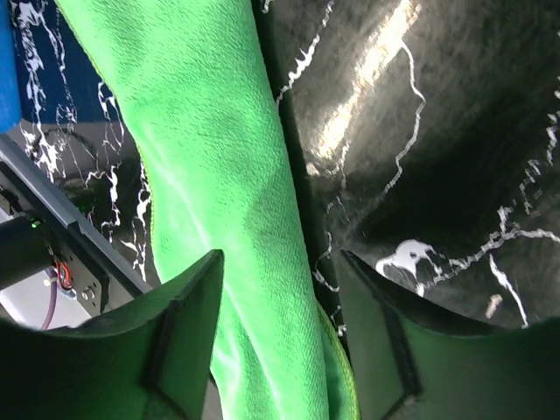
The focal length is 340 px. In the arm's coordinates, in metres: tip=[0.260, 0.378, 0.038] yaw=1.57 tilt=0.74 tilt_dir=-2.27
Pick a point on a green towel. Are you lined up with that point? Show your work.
Green towel: at (179, 61)
Going straight down, the gripper lands at: (298, 244)
Offset right in the picture ≈ -0.053 m
Offset up in the picture ≈ 0.078 m
Picture right, in the arm's axes = (cos(yaw), sin(yaw)) = (cos(1.57), sin(1.57)) = (0.001, 1.000)
Picture up, in the arm's axes = (-sin(yaw), cos(yaw)) = (-1.000, 0.001)
Move = offset right × picture right + offset up × picture up = -0.053 × (0.001, 1.000) + 0.078 × (-1.000, 0.001) = (-0.078, -0.053) m
New position = tip + move = (0.260, 0.378) + (-0.078, -0.053) = (0.182, 0.325) m
Distance to move = √((-0.078)² + (-0.053)²) = 0.094 m
Lined up (within 0.02 m)? 0.094 ≥ 0.02, so no
